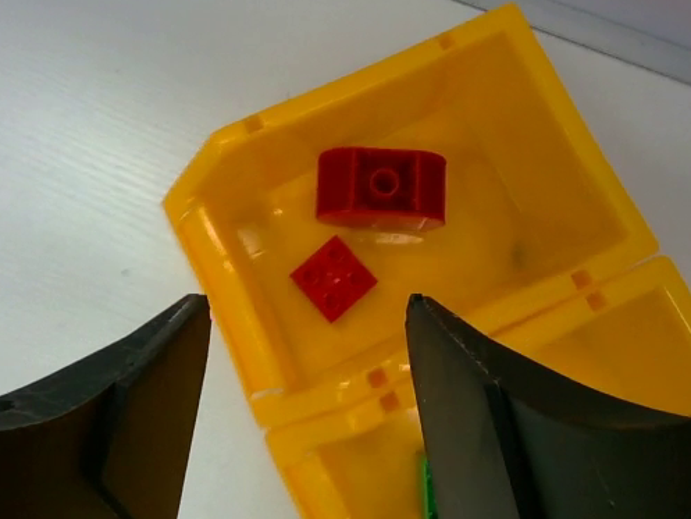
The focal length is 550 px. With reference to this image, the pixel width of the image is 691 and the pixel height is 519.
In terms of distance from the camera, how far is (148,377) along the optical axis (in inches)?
3.75

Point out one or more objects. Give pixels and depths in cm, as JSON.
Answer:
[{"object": "orange-yellow tray", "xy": [224, 255], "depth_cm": 24.4}]

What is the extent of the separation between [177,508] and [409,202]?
0.558ft

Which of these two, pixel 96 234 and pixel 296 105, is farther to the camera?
pixel 96 234

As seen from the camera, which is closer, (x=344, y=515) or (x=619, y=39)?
(x=344, y=515)

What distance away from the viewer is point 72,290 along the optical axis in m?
0.28

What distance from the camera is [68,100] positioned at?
0.958ft

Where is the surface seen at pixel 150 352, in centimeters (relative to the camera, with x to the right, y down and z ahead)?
(-3.6, 1.7, 10.1)

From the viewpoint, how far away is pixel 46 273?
0.28 metres

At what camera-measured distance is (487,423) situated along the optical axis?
0.08m

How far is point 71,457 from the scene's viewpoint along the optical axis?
66 mm

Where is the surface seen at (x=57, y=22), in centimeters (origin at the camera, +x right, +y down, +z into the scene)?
(-16.7, -13.7, 29.7)

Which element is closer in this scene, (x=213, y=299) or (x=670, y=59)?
(x=213, y=299)

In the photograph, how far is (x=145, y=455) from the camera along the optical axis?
0.309 ft

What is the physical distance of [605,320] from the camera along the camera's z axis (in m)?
0.26

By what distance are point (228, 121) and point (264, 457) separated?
0.18 metres

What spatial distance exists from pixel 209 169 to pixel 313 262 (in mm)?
71

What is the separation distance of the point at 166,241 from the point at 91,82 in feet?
0.34
